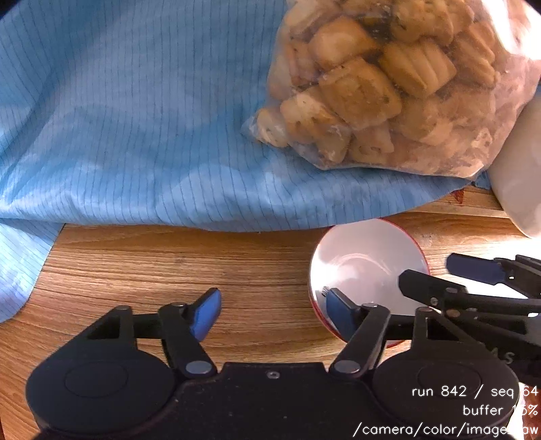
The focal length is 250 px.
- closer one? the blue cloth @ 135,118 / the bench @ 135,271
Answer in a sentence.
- Pretty sure it's the blue cloth.
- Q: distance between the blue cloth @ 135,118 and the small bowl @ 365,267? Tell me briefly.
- Roughly 18.0 centimetres.
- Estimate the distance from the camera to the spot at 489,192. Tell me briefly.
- Looks like 14.6 centimetres.
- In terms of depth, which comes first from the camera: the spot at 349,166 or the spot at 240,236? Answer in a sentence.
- That's the spot at 349,166.
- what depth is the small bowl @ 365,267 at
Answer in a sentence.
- It's 16.1 centimetres away.
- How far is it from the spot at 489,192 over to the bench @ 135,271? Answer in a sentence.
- It's about 28.4 centimetres.
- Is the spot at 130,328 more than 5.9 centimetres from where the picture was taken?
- Yep
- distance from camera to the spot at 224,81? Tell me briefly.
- 13.4 centimetres.
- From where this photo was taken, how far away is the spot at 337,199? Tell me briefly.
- About 12.9 centimetres from the camera.
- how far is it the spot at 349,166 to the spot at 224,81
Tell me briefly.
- 9.1 centimetres or so.
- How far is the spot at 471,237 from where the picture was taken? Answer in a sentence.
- The depth is 20.6 centimetres.
